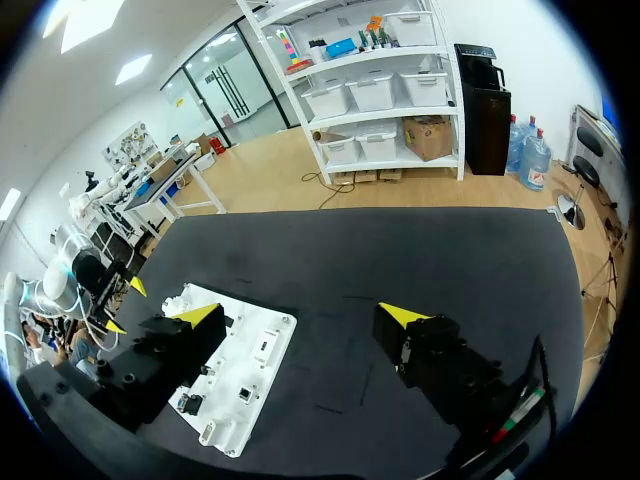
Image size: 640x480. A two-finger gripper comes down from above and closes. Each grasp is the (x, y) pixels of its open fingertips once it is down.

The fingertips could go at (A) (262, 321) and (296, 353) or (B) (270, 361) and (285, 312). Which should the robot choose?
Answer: A

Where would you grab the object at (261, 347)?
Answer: [[263, 371], [276, 327]]

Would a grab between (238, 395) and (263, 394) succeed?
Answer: Yes

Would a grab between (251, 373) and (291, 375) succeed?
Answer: No

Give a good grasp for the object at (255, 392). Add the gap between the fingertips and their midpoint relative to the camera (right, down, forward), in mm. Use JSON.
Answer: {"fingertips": [[250, 410], [251, 380]], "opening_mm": 46, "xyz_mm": [-79, 219, 219]}

